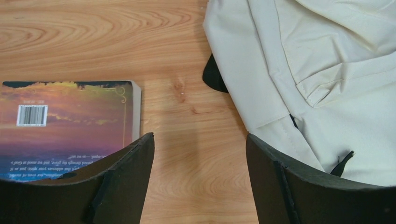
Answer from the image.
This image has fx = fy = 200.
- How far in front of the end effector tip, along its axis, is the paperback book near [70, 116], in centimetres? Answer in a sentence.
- The paperback book near [70, 116] lies ahead of the gripper tips, along the gripper axis, by 5 cm.
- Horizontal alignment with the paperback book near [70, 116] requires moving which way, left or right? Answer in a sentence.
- Measured against the claw, the paperback book near [70, 116] lies left.
